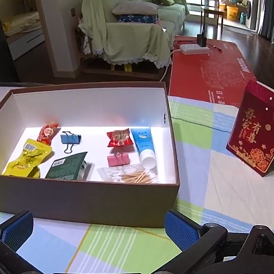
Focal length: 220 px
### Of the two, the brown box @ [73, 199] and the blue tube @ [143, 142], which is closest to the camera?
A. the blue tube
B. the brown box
B

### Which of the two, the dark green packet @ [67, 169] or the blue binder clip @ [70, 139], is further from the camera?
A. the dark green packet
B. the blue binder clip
B

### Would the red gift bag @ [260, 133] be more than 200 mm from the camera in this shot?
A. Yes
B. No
A

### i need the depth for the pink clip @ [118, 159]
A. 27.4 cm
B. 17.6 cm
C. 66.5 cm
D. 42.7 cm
D

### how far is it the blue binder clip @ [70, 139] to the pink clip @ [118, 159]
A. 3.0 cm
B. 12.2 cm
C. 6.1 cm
B

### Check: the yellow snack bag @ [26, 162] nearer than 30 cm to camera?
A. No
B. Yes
A

